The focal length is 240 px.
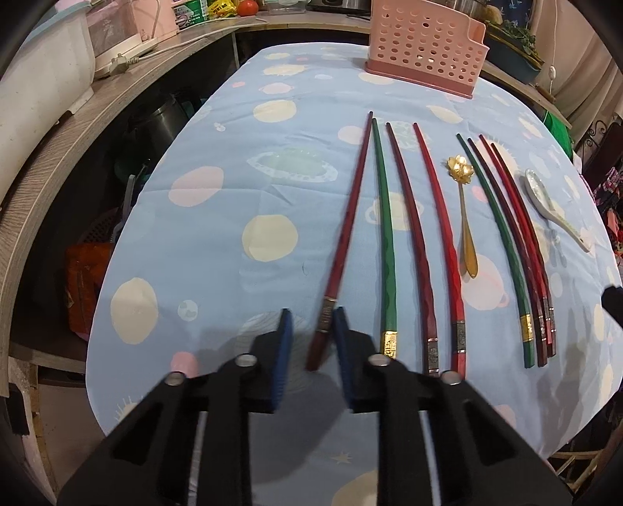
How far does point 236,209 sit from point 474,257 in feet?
0.561

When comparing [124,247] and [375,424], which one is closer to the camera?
[375,424]

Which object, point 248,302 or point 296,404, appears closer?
point 296,404

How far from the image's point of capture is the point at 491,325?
0.120m

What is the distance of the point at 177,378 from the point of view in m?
0.063

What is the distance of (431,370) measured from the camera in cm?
11.0

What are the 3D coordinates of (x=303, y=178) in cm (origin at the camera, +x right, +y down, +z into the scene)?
(-0.7, -5.5, 17.2)

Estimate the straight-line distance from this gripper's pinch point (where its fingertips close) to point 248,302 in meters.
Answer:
0.036

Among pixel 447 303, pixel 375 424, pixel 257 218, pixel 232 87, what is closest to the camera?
pixel 375 424

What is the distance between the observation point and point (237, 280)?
13.7 centimetres

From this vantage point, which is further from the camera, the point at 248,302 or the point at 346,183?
the point at 346,183

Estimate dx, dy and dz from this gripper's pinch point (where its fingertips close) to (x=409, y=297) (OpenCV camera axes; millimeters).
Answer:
(58, -8, 1)

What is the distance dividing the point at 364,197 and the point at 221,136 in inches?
5.83

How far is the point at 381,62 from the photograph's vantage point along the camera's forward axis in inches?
10.32

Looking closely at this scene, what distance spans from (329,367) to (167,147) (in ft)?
1.726

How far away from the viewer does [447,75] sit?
0.805ft

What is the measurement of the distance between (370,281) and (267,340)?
71 mm

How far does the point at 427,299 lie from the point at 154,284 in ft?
0.573

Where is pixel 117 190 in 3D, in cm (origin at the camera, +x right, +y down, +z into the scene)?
(-46.0, -14.7, 41.2)

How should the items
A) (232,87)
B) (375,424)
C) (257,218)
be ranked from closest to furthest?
(375,424)
(257,218)
(232,87)

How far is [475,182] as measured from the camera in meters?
0.176

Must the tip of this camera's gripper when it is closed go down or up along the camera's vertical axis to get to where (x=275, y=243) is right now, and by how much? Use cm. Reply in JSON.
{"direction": "up", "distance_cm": 4.0}

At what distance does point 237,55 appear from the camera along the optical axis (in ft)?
1.498

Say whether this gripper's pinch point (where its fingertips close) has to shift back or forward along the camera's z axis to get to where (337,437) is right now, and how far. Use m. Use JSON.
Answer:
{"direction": "back", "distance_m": 0.033}

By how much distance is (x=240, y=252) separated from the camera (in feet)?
0.475

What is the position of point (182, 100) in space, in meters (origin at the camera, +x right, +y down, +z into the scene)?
(-0.311, -0.365, 0.425)

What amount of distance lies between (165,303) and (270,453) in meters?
0.109
